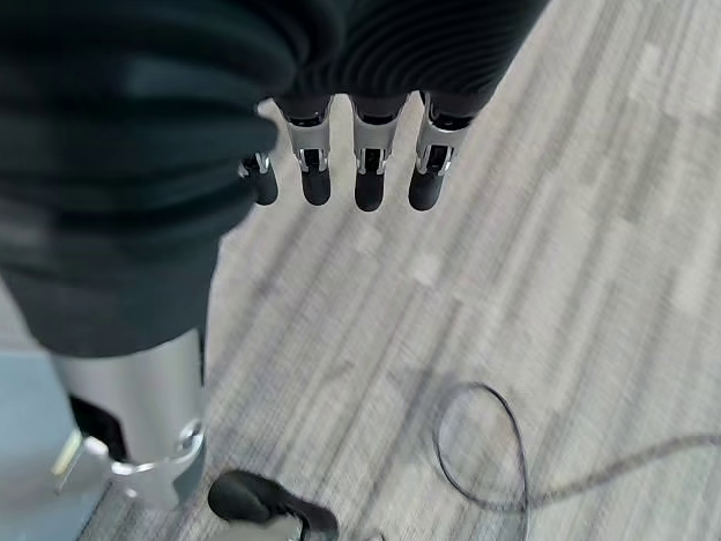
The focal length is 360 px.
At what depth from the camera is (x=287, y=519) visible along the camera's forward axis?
0.463 m

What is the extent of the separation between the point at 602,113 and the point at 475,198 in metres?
0.271

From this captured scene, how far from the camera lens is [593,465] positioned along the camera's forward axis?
510mm

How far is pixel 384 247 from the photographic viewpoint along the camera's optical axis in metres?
0.591

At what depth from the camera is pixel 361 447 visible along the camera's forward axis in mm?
509

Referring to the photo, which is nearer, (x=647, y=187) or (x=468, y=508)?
(x=468, y=508)

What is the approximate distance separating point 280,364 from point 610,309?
502 mm

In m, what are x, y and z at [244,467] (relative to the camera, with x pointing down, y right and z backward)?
(0.281, -0.166, -0.500)

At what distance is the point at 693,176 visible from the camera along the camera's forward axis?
2.053 feet

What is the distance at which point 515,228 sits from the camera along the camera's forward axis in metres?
0.603

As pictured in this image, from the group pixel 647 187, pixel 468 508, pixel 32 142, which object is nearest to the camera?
pixel 32 142

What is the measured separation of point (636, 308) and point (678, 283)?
7.8 centimetres

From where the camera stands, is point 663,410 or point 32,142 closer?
point 32,142

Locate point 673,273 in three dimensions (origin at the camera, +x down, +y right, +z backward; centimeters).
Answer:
(0.5, 47.3, -58.2)

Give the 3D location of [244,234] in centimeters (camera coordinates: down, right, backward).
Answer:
(-6.1, -19.4, -59.8)

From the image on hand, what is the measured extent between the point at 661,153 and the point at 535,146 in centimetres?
20.3

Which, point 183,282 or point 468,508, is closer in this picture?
point 183,282

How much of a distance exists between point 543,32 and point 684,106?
0.272 meters

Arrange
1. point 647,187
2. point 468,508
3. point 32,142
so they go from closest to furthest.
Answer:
1. point 32,142
2. point 468,508
3. point 647,187

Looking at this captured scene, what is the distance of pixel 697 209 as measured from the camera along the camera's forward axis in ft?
2.000

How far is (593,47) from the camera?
2.283ft

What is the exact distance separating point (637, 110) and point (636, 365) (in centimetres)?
43.2

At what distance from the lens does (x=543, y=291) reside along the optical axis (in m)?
0.575
